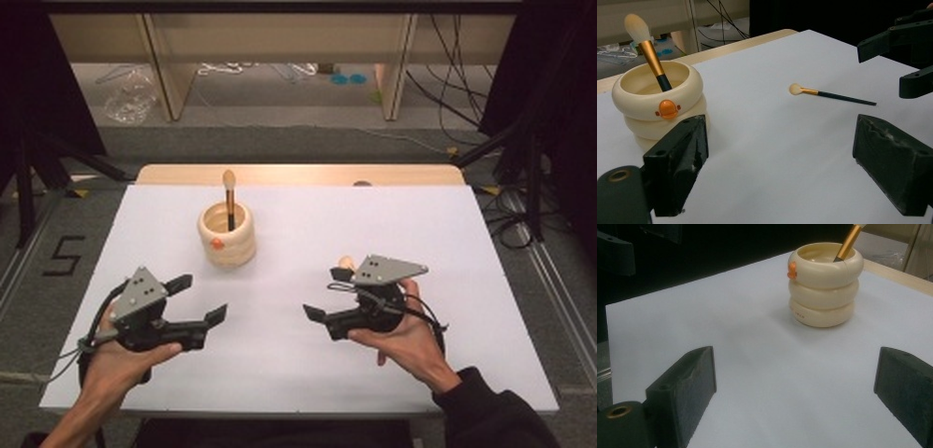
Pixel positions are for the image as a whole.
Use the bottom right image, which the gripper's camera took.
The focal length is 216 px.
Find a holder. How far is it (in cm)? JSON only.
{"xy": [825, 283], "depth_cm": 27.6}
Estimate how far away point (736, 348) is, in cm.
30.8
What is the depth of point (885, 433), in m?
0.205
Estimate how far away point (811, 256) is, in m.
0.332
